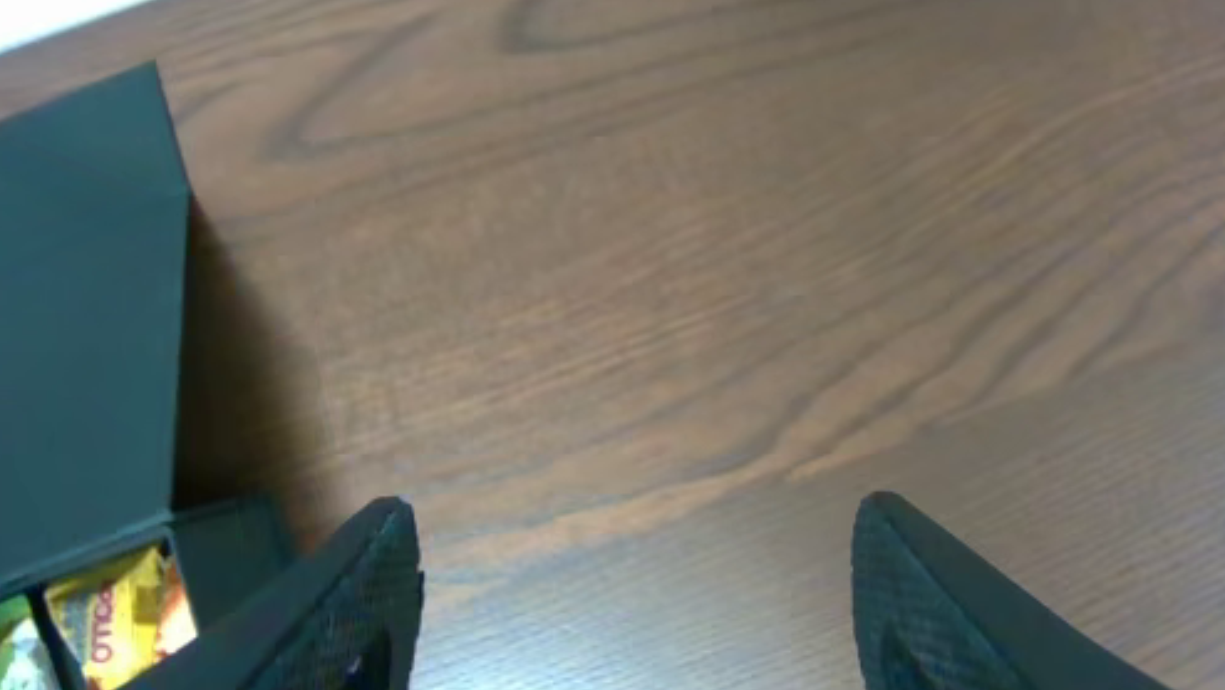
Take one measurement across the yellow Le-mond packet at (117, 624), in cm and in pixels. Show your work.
Actual size ≈ 4.1 cm
Endpoints: (69, 644), (158, 608)
Size in pixels = √((158 − 69)² + (644 − 608)²) = 96 px
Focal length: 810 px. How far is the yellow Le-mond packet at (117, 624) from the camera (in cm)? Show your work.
Depth = focal length × actual size ÷ size in pixels = 810 × 4.1 ÷ 96 = 34.6 cm
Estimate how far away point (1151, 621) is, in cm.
36.1
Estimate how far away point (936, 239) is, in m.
0.396
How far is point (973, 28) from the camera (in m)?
0.413
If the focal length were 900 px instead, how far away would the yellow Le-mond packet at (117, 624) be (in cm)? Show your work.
Depth = focal length × actual size ÷ size in pixels = 900 × 4.1 ÷ 96 = 38.4 cm
